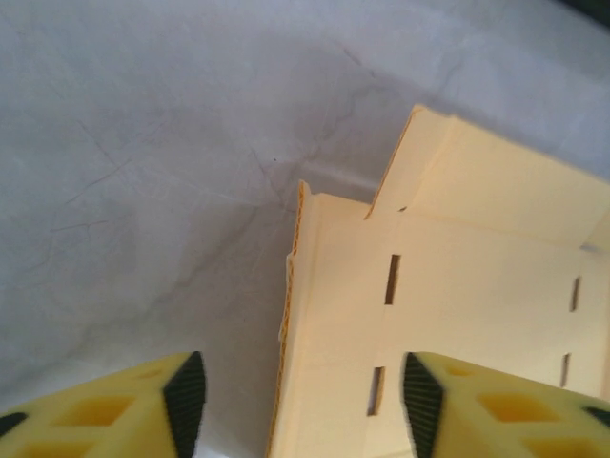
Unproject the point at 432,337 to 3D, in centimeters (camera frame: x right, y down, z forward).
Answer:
(5.8, 4.6, 16.2)

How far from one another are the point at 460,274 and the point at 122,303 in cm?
13.9

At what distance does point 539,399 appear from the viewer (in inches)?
2.55

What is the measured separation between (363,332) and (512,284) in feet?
0.323

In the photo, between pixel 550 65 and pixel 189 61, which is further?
pixel 550 65

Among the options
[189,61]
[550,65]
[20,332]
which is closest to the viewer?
[20,332]

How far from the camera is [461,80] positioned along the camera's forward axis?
18.3 cm

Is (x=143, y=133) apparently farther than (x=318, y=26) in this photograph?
No

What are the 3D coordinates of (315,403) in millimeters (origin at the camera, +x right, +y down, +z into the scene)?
(6, 62, 134)

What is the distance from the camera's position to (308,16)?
139 millimetres

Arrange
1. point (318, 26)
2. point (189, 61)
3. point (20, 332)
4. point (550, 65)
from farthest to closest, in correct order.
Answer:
point (550, 65)
point (318, 26)
point (189, 61)
point (20, 332)

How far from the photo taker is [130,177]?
0.355 ft

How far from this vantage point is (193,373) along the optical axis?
85mm

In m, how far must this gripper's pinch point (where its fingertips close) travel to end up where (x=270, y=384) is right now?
0.042

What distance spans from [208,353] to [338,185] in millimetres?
76

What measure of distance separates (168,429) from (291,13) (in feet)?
0.444

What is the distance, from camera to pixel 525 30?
0.212 metres

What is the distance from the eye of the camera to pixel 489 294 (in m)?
0.182

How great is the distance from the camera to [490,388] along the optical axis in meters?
0.069

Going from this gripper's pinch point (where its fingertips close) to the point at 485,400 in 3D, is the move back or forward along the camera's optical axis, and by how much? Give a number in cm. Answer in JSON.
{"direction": "back", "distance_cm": 2.5}

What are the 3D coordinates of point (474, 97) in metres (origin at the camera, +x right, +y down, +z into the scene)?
(0.088, -0.067, 0.188)

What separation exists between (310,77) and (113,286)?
0.098 meters

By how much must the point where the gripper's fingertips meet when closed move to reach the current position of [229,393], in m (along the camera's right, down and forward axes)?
(-0.024, 0.018, 0.029)

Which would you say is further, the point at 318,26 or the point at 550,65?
the point at 550,65

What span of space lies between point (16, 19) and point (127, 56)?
26 mm

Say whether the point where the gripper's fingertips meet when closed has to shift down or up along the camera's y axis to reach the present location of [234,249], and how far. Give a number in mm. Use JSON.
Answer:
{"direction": "up", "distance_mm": 29}

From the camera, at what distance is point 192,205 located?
0.117 m
